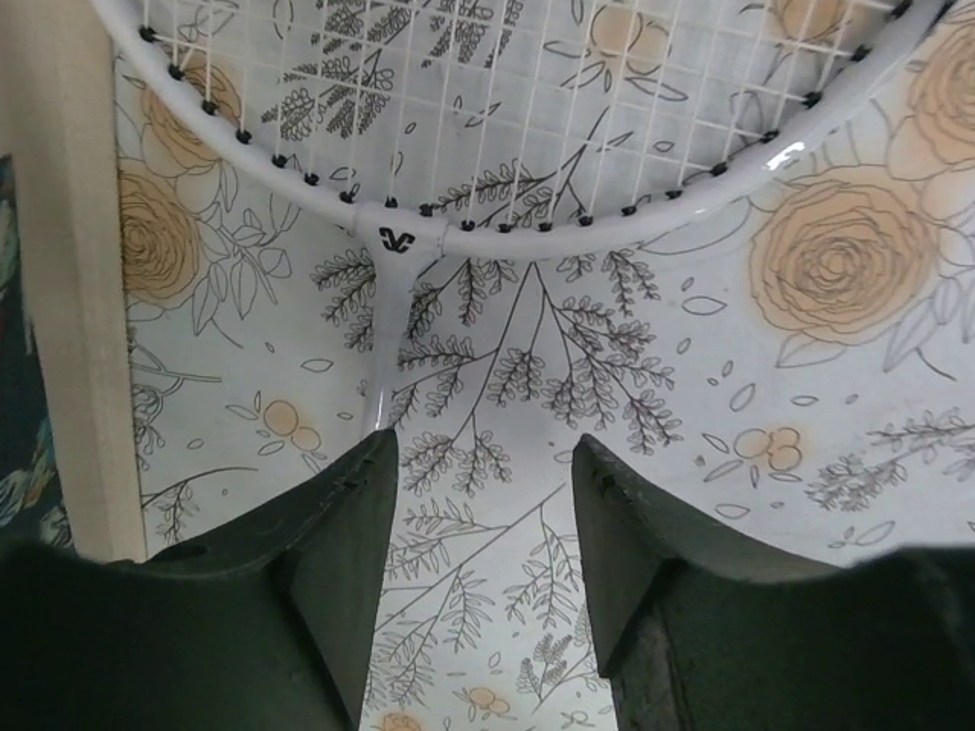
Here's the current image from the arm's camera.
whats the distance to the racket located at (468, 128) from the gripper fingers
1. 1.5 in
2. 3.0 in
2. 3.0 in
